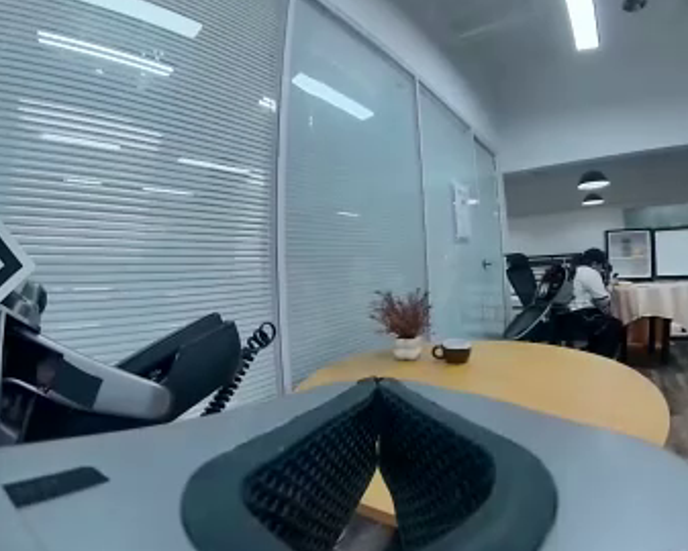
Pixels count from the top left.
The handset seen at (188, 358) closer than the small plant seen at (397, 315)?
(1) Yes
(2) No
(1)
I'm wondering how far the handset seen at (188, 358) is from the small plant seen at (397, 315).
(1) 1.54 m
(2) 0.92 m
(2)
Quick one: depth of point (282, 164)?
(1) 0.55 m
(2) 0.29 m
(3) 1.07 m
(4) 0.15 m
(3)
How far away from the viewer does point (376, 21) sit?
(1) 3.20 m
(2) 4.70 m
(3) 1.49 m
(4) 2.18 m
(3)
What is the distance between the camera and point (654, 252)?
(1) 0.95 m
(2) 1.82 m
(2)
